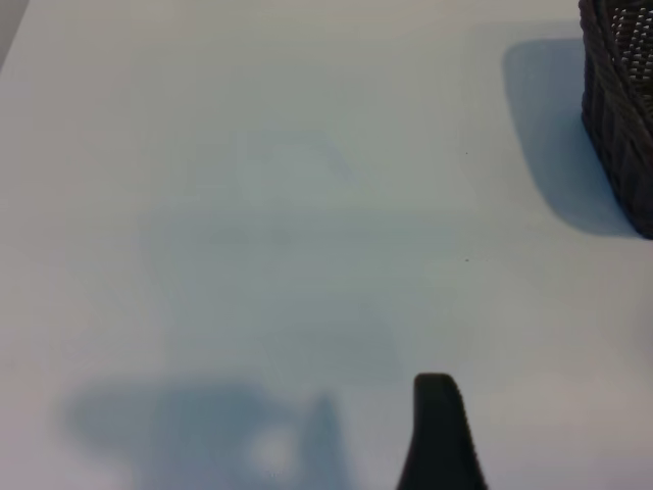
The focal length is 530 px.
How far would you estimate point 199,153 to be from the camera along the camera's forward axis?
0.459 meters

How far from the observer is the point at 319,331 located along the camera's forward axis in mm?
361

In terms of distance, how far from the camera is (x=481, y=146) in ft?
1.546

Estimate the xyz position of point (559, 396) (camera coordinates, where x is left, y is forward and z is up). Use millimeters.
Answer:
(-143, 334, -104)

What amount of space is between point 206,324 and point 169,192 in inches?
5.01

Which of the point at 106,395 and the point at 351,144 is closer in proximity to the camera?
the point at 106,395

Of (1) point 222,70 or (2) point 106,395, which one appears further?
(1) point 222,70

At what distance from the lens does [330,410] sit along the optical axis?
32.6 centimetres

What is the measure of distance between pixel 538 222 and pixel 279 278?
210mm

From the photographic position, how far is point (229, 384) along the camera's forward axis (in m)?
0.336

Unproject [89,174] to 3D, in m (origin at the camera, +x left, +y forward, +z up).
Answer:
(0.203, 0.442, 0.048)

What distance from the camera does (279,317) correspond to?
0.366 m

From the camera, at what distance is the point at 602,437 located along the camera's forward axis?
319mm

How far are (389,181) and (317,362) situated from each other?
0.565 ft

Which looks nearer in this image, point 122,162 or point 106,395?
point 106,395

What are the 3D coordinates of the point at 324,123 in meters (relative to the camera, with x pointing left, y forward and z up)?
(0.007, 0.484, 0.099)

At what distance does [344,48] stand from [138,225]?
28.3cm

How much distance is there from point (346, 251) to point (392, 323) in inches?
2.65

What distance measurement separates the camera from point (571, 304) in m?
0.376

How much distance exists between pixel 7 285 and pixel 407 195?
12.08 inches

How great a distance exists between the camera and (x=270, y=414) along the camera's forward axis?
32.4 cm
